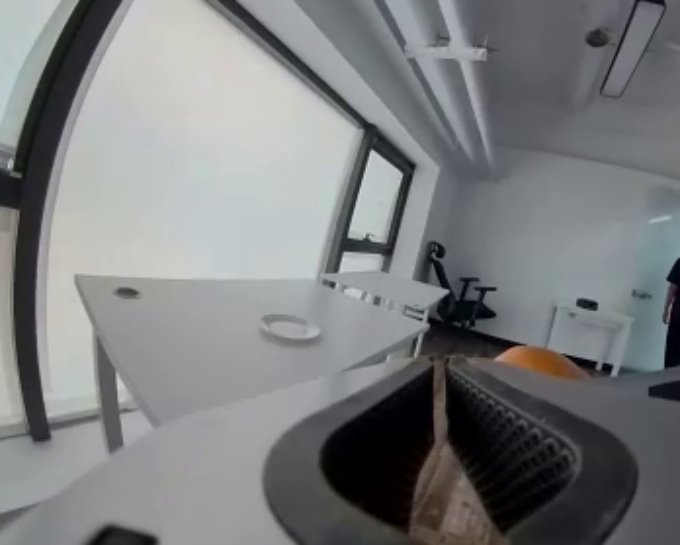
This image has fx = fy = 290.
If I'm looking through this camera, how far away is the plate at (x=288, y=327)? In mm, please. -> approximately 794 mm
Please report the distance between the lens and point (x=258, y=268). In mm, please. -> approximately 1693 mm
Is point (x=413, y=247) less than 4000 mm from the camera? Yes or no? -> yes
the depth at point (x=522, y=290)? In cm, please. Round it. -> approximately 295 cm
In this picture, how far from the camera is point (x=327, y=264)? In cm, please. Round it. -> approximately 210 cm
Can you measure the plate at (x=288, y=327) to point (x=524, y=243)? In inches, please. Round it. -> approximately 122 in
